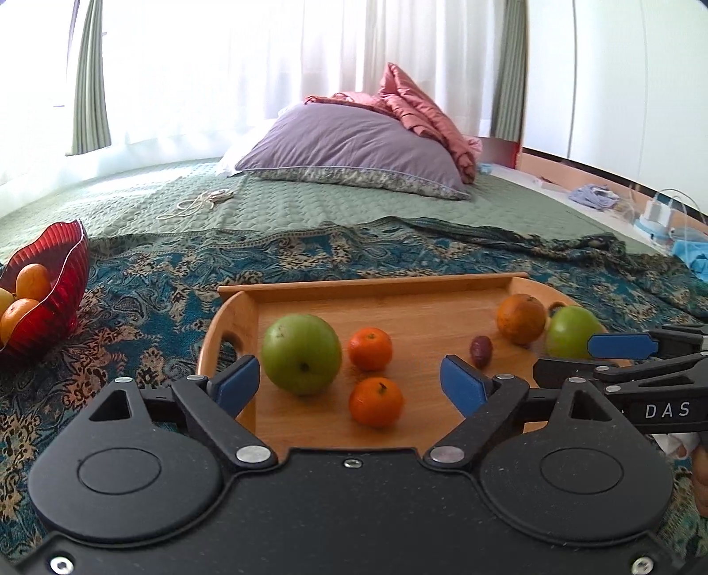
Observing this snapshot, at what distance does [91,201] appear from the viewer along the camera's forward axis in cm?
80.6

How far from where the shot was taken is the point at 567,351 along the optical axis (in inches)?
9.45

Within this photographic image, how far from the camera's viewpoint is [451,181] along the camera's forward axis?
846 mm

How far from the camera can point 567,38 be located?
0.96m

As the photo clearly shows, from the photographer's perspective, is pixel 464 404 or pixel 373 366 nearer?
pixel 464 404

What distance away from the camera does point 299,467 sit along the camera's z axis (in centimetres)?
5.7

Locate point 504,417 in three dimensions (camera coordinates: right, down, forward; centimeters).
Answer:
(3.9, 3.5, 7.2)

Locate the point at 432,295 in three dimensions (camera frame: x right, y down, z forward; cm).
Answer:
(8.9, 1.9, 36.2)

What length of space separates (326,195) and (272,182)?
21.7cm

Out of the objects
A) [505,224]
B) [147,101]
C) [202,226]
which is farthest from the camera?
[147,101]

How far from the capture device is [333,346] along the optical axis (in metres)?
0.22

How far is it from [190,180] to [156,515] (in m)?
1.11

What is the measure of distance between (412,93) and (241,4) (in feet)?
3.15

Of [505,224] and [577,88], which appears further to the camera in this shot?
[577,88]

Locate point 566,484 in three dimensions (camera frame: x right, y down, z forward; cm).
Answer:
(4.0, 3.9, 4.3)

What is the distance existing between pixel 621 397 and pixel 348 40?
5.487 ft

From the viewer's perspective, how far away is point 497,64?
1.43 m

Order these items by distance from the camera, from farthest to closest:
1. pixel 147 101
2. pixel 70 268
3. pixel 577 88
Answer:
pixel 147 101, pixel 577 88, pixel 70 268

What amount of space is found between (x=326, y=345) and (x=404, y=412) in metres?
0.07

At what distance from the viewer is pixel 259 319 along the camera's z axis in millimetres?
306

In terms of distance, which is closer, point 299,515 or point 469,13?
point 299,515

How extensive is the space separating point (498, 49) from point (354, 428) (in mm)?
1986

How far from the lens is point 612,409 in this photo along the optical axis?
66 mm
